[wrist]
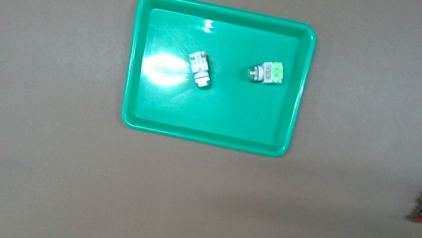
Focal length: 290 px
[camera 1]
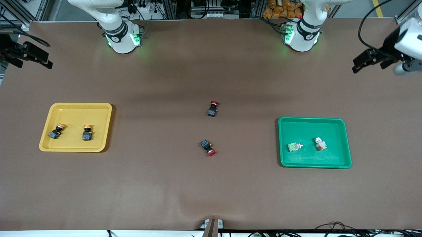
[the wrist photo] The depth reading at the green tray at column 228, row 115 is 58 centimetres.
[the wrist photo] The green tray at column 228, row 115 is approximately 34 centimetres in width.
